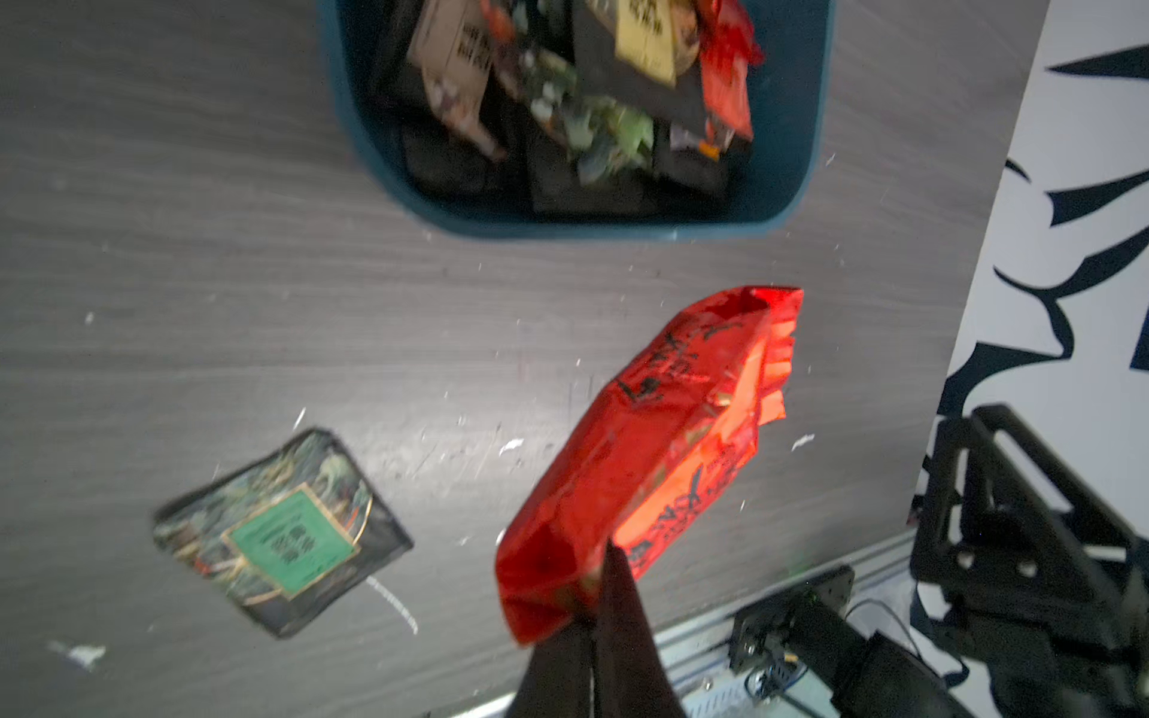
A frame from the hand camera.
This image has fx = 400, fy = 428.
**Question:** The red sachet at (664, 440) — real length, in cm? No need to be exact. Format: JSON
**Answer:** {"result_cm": 9}

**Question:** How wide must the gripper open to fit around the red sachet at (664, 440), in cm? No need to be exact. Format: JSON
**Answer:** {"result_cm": 4}

